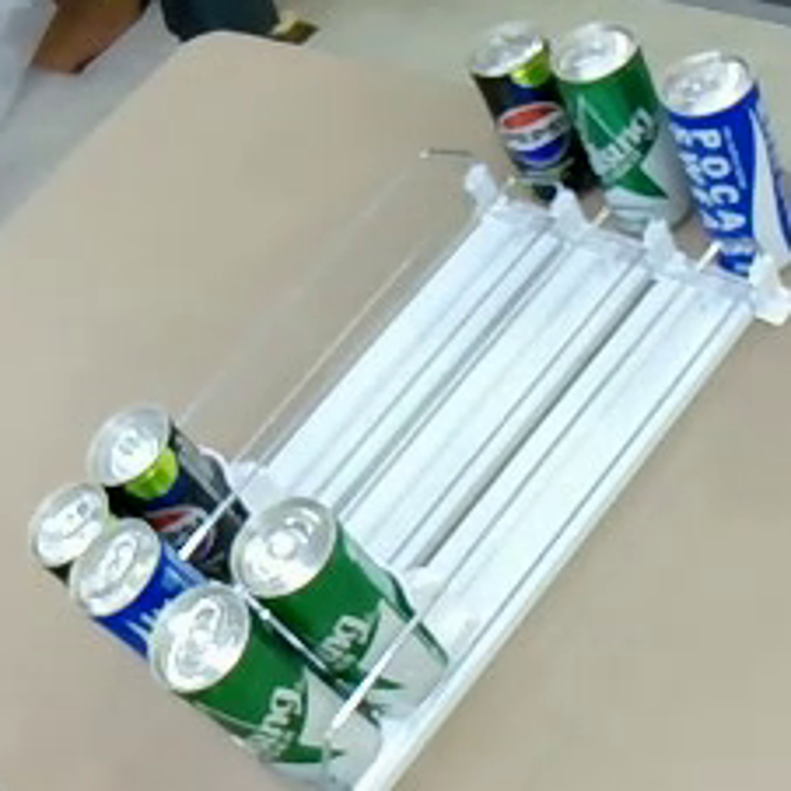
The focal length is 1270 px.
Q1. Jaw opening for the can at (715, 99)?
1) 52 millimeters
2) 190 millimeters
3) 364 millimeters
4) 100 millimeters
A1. 1)

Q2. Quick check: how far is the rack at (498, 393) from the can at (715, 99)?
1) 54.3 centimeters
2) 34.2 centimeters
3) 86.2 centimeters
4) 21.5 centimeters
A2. 4)

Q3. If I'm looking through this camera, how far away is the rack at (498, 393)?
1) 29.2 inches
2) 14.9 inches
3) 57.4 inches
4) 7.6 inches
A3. 1)

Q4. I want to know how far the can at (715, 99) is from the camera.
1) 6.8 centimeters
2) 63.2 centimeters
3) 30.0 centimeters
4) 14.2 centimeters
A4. 2)

